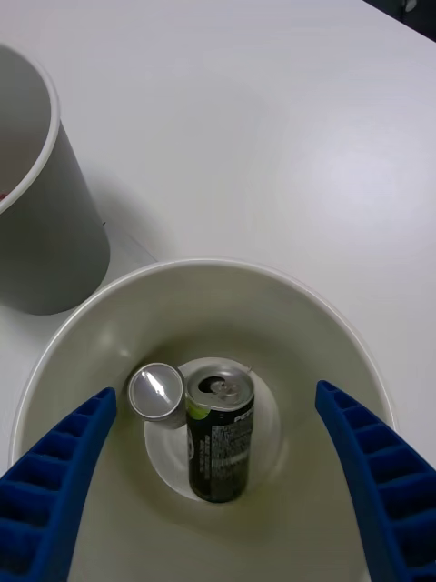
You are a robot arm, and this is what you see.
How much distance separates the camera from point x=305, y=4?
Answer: 70.4 centimetres
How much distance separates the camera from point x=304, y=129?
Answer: 57.1 centimetres
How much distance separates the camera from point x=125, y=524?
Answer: 26.6 centimetres
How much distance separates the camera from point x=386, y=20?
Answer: 69.7 centimetres
